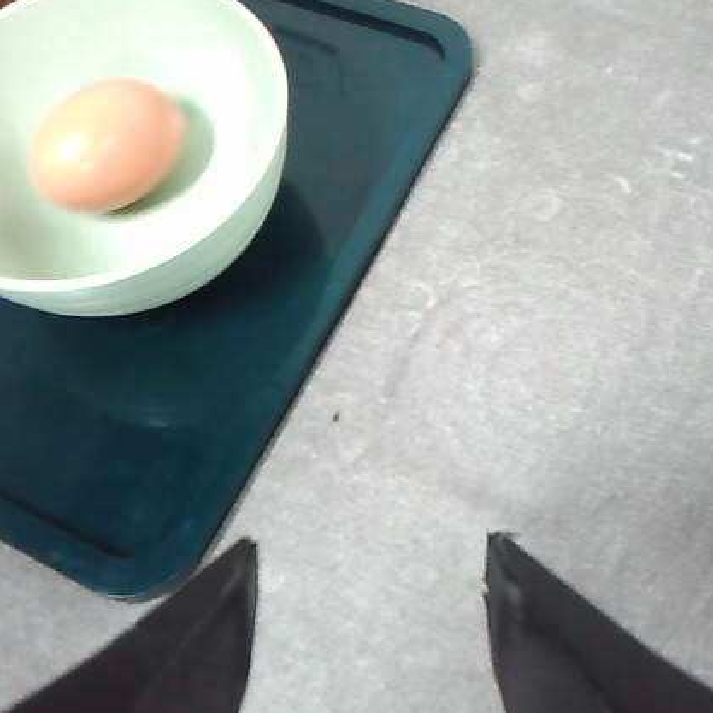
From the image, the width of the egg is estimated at 0.057 m.
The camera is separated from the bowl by 0.288 m.
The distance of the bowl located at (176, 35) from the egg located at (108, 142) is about 0.049 m.
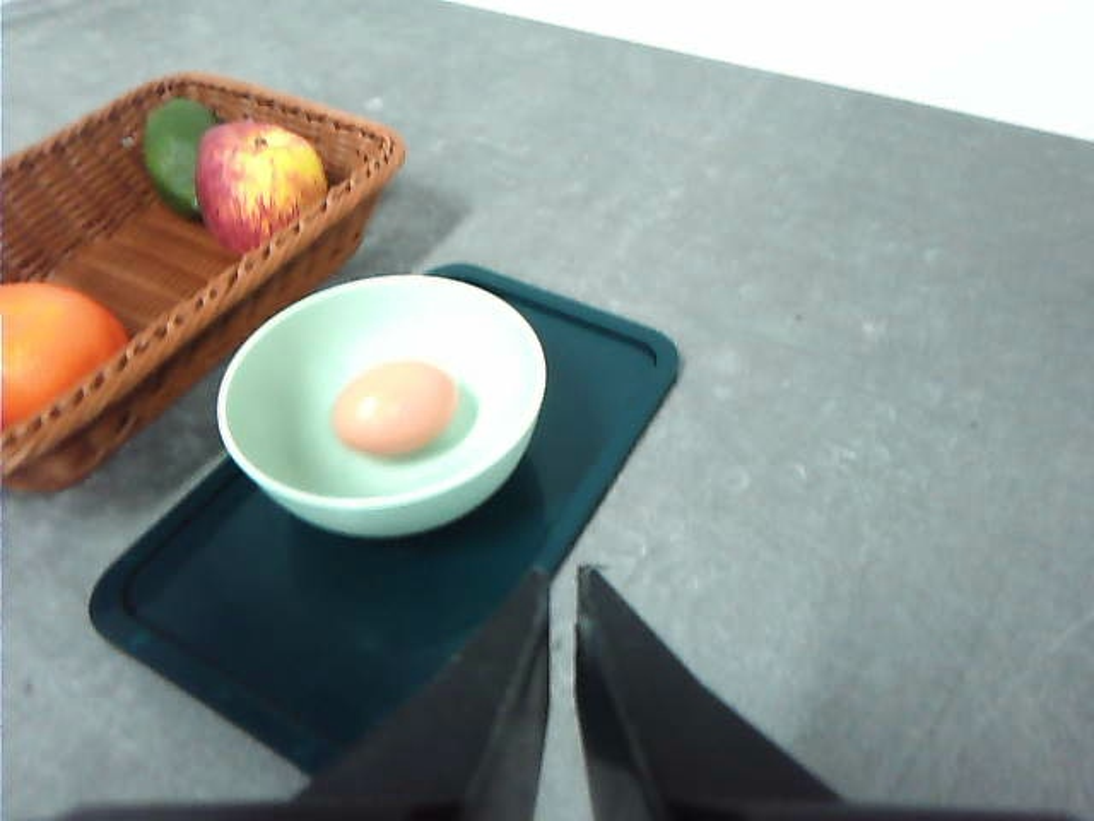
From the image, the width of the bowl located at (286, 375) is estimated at 0.130 m.
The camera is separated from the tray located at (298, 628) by 0.313 m.
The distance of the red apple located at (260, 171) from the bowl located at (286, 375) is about 0.130 m.
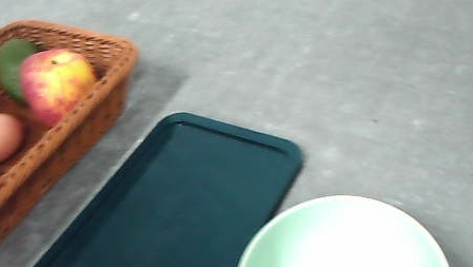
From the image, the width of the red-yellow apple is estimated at 0.066 m.
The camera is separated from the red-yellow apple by 0.447 m.
